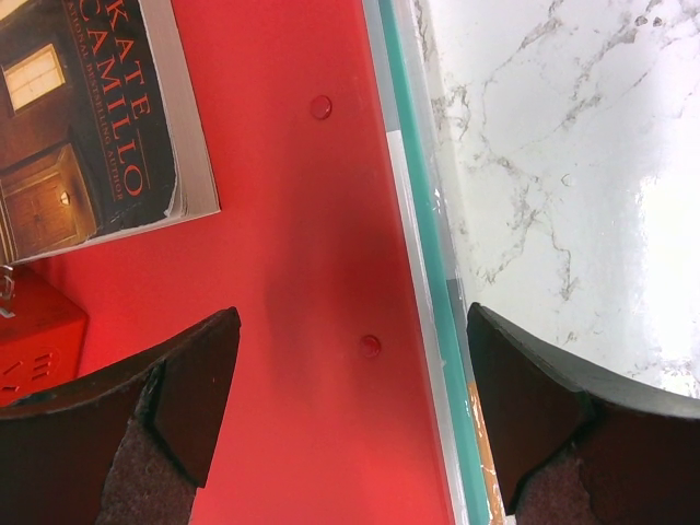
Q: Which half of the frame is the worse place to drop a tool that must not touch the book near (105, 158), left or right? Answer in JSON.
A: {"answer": "left"}
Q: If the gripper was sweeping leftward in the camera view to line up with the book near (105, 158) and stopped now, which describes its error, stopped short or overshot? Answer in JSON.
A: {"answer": "stopped short"}
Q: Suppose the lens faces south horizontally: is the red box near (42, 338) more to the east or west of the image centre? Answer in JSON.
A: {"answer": "east"}
